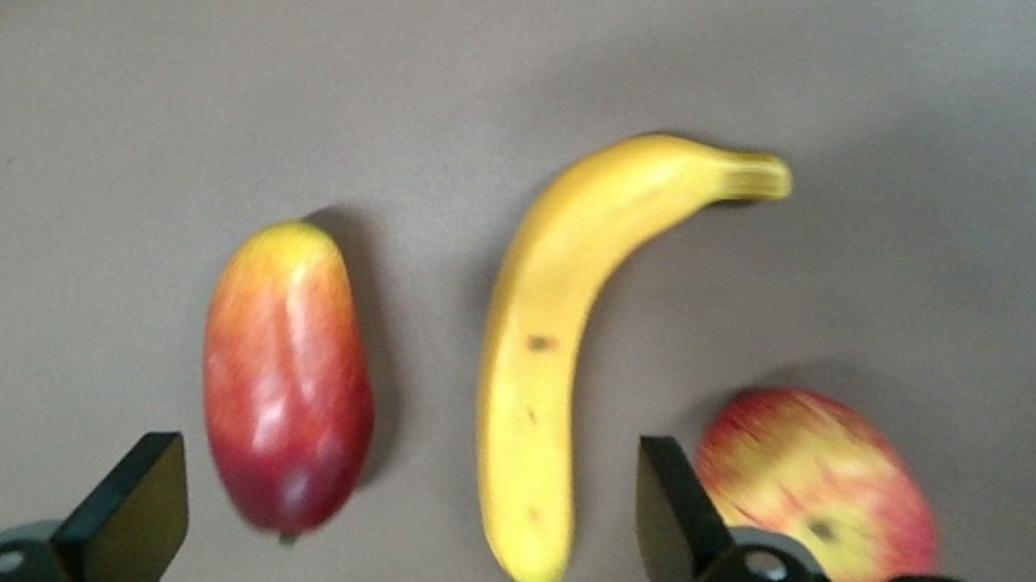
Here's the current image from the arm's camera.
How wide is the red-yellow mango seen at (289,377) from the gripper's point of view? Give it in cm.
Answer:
Probably around 6.5 centimetres.
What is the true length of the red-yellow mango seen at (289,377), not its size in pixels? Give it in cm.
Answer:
Probably 11.3 centimetres.
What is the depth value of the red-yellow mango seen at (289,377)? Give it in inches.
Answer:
I'd say 11.0 inches.
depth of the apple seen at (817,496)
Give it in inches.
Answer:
That's 9.3 inches.
